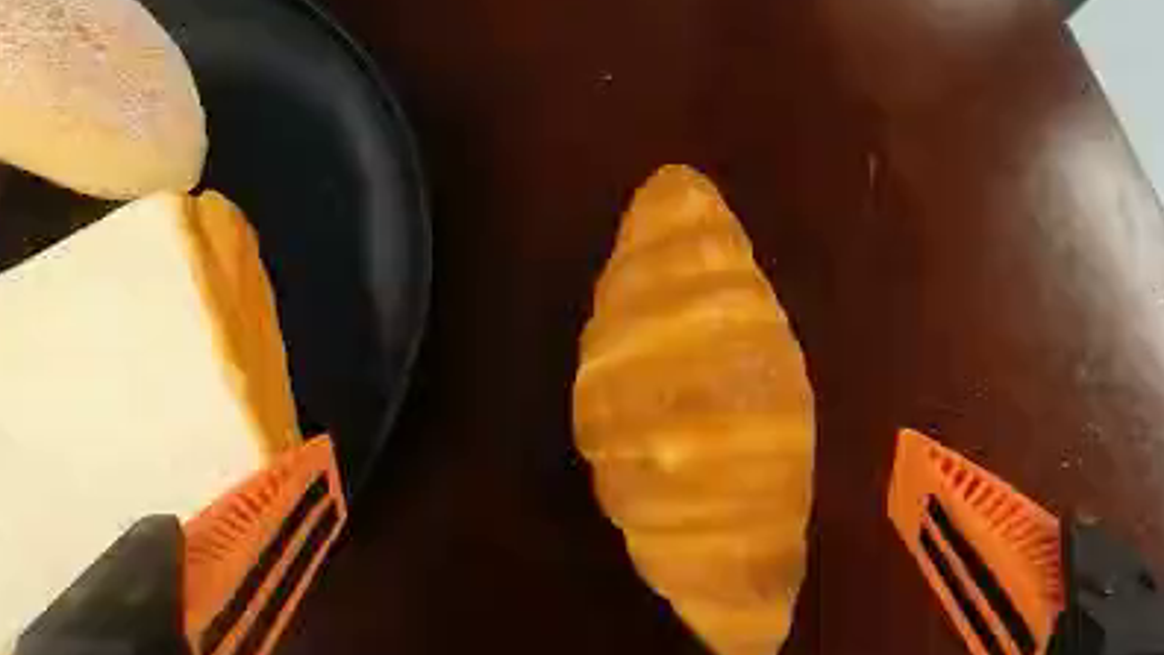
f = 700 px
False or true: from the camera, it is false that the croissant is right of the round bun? false
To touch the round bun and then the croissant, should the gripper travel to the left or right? right
